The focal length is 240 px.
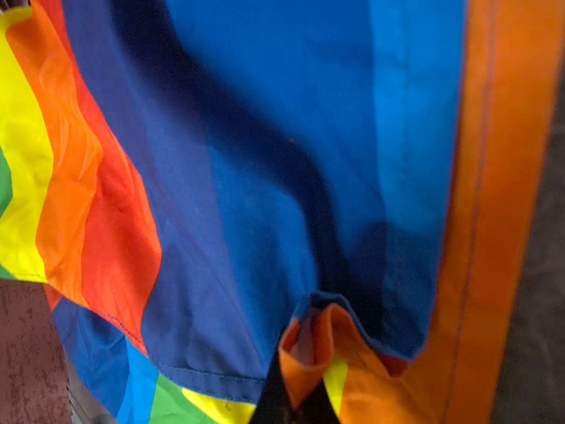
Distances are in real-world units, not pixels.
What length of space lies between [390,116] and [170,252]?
0.134 metres

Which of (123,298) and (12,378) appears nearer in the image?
(123,298)

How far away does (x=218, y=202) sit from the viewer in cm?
9.9

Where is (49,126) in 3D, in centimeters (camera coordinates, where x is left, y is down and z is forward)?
(19.7, -6.8, 20.6)

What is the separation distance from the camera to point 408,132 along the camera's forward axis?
6.5 centimetres

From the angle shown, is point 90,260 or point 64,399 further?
point 64,399

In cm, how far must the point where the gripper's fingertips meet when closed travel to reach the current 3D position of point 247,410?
7.2

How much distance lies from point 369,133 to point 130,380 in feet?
1.023

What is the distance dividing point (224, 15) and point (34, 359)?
78.3 cm

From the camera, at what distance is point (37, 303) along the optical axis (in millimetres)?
554

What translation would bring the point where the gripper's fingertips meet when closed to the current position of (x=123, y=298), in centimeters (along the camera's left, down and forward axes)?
(10.7, 0.5, 6.7)

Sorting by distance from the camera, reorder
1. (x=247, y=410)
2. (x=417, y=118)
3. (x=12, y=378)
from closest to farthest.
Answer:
(x=417, y=118)
(x=247, y=410)
(x=12, y=378)

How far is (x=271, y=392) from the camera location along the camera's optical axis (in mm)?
64

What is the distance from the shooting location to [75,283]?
20.2 cm

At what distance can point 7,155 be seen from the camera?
22.9 centimetres

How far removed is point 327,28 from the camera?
0.066 meters

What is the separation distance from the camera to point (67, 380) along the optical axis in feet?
1.888

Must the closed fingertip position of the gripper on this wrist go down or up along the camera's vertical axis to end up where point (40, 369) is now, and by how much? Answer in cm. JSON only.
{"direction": "down", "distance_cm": 27.6}

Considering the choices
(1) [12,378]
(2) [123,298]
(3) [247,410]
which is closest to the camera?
(3) [247,410]

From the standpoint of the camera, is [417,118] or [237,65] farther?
[237,65]

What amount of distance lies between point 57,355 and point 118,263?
2.074 feet

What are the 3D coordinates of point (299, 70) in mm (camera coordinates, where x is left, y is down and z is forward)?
(-5, -42, 75)

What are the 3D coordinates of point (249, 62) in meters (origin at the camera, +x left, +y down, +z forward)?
(0.012, -0.050, 0.084)

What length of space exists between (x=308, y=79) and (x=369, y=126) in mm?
24

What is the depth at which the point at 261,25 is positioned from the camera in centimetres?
7.7

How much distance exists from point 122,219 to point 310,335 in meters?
0.154

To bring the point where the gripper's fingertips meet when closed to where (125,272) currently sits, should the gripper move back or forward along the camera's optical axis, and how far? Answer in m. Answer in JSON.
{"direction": "forward", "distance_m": 0.068}
